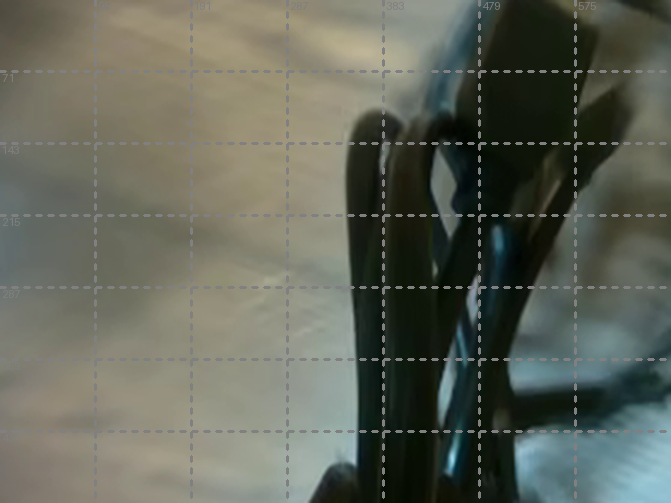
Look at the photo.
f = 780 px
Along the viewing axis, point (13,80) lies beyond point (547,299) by 61 millimetres.
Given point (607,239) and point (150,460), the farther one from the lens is point (150,460).
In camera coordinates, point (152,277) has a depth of 281 millimetres.
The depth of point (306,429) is 271 millimetres.
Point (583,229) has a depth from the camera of 211 millimetres.
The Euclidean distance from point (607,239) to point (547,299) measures 25 millimetres.
